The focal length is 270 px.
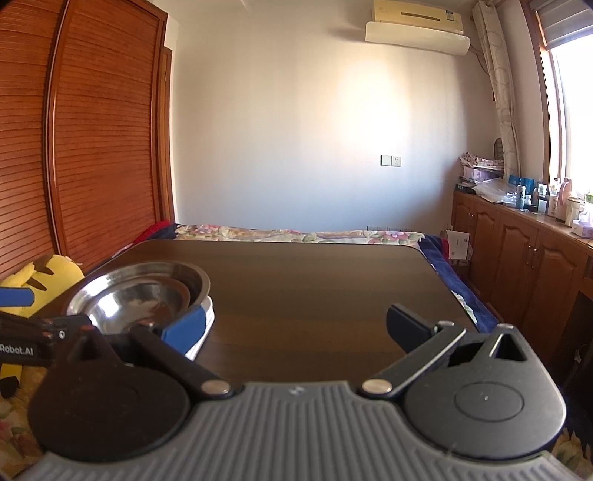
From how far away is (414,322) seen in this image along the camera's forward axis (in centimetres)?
10.5

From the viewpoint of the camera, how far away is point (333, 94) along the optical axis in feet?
6.467

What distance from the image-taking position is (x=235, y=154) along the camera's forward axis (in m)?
2.222

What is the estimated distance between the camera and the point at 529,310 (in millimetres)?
982

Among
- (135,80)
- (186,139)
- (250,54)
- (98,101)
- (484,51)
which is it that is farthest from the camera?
(186,139)

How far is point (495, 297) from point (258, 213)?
194.6cm

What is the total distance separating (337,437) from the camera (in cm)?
4.0

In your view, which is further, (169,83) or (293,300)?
(169,83)

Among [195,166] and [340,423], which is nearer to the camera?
[340,423]

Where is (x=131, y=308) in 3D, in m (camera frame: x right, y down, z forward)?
(-0.188, 0.074, 0.262)

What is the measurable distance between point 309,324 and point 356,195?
198.5 cm

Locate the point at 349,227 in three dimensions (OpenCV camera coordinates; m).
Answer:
(0.426, -0.129, 2.281)

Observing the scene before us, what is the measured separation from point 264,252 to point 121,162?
99.0cm

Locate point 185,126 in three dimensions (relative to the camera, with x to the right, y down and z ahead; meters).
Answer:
(-1.038, -1.066, 2.199)

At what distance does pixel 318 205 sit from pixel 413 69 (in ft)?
4.790

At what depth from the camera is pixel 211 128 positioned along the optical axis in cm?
217.9

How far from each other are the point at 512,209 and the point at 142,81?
7.122 feet

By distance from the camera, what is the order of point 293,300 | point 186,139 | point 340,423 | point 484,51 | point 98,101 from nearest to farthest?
point 340,423, point 293,300, point 98,101, point 484,51, point 186,139

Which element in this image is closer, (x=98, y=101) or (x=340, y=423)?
(x=340, y=423)

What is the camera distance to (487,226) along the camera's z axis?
1503 millimetres

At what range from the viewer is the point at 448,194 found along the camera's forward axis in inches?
81.37

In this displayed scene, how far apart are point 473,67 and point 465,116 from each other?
19.91 inches

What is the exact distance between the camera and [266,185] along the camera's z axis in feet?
7.454
